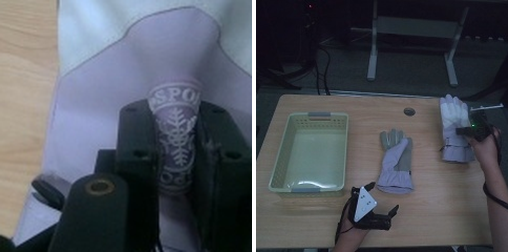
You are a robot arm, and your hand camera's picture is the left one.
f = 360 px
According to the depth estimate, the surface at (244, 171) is 7.5 cm from the camera.
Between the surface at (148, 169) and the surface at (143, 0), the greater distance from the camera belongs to the surface at (143, 0).
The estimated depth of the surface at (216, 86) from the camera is 11.3 cm.
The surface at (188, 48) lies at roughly 9.6 cm from the camera.
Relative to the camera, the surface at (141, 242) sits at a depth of 8.1 cm.
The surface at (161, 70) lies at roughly 9.8 cm from the camera.
